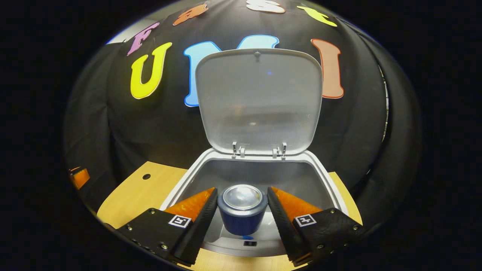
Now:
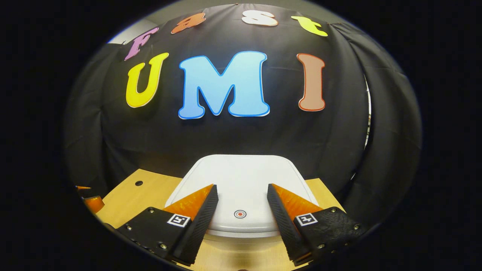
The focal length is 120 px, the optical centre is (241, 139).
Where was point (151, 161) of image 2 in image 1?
[159, 153]
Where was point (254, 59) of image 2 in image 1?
[265, 42]
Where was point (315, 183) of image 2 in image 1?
[331, 176]
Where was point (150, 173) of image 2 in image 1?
[158, 165]
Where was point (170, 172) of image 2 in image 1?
[179, 163]
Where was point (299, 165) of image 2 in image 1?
[317, 156]
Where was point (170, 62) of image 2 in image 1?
[174, 51]
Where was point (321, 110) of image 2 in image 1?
[340, 98]
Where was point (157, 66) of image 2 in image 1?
[161, 55]
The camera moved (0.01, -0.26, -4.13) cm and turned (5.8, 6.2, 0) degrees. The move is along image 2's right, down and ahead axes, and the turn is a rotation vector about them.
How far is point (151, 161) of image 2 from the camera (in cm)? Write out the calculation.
Same point in image 1: (159, 153)
Lens distortion: too large to triangulate
Depth by eye ≈ 50.8 cm
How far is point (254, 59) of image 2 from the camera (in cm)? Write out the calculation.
Same point in image 1: (265, 42)
Lens distortion: too large to triangulate
Depth by eye ≈ 35.5 cm
